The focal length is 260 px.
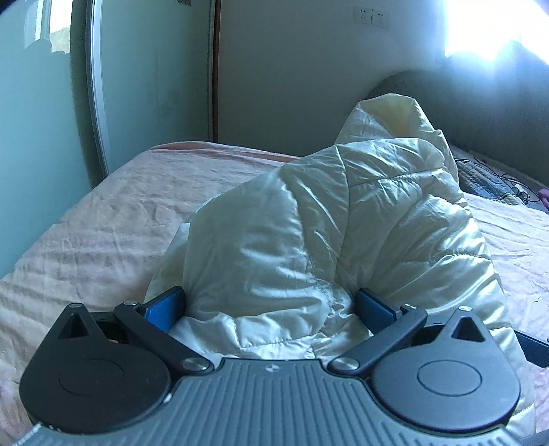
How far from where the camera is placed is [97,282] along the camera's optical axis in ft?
0.624

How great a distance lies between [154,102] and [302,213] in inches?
34.79

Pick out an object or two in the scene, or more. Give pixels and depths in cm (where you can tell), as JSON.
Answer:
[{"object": "folded grey blanket", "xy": [487, 178], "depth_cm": 66.6}, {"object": "pink bed", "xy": [103, 223], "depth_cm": 25.9}, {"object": "pale green sliding wardrobe door", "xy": [41, 137]}, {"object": "puffy white quilted jacket", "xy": [309, 223], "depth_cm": 13.9}]

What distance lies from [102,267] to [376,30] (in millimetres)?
1340

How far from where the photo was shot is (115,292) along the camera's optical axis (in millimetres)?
187

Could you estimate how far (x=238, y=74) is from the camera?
110.5 centimetres

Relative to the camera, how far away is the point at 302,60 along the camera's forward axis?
1.018m

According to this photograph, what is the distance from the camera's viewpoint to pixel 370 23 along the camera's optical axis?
844mm

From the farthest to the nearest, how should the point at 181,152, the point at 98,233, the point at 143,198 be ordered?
the point at 181,152 > the point at 143,198 > the point at 98,233

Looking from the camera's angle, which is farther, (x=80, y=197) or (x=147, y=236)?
(x=80, y=197)

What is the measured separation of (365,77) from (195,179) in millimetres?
1068

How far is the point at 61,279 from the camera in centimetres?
18.2

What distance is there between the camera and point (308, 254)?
13.7 centimetres

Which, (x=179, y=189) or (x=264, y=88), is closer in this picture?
(x=179, y=189)

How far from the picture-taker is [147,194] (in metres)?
0.320

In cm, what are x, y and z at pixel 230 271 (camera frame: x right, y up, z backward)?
(-2.2, -2.1, -12.9)

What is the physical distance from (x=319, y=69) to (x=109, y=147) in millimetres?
966

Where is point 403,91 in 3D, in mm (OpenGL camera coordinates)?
(625, 666, -983)
